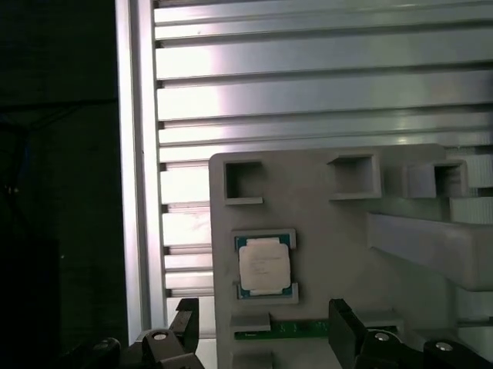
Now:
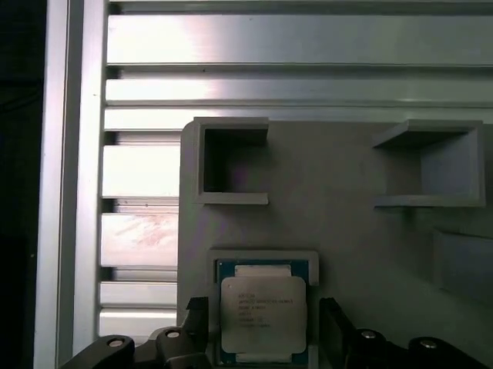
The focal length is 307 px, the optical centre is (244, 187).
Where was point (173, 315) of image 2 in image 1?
[211, 273]
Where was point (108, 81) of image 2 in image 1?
[159, 131]
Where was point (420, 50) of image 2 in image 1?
[354, 99]
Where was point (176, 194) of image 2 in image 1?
[207, 200]
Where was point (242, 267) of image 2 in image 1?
[250, 240]
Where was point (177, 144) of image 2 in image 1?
[206, 168]
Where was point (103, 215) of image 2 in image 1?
[163, 215]
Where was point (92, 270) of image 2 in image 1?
[158, 249]
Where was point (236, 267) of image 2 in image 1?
[247, 240]
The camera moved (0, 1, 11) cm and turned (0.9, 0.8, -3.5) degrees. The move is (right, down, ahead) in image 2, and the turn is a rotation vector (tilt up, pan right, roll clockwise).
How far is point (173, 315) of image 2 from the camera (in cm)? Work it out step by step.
Match in image 1: (211, 273)
Lens distortion: small
Without the rotation = (211, 273) rotated by (-0.9, -0.8, 3.5) degrees = (201, 276)
Shift in y = 276 − 315 = -39 px
Pixels from centre = 276 − 187 = 89 px
Depth = (focal length × move down − pixels from centre × move ahead) / shift = (307 × 1 − 89 × 11) / (-39) = (307 − 979) / (-39) = -672 / (-39) = 17.2 cm
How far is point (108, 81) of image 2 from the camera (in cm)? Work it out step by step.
Match in image 1: (159, 131)
Lens distortion: small
Without the rotation = (159, 131) rotated by (-0.9, -0.8, 3.5) degrees = (158, 131)
Shift in x = 158 − 108 = 50 px
Pixels from centre = 158 − 244 = -86 px
Depth = (focal length × move right − pixels from centre × move ahead) / shift = (307 × 0 − (-86) × 11) / 50 = (0 − (-946)) / 50 = 946 / 50 = 18.9 cm
